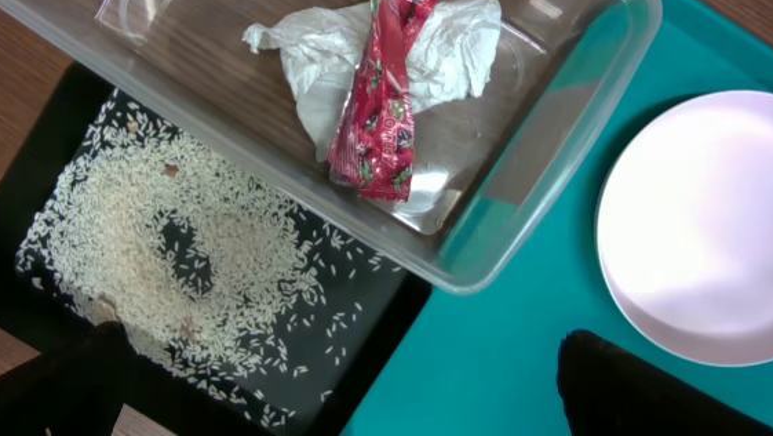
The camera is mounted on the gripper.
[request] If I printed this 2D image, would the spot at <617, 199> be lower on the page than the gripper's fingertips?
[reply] no
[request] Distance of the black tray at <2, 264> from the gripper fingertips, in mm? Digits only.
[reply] 327
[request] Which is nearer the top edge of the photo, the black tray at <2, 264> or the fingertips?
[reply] the black tray at <2, 264>
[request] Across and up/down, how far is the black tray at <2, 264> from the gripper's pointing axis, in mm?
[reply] 244 to the left, then 113 down
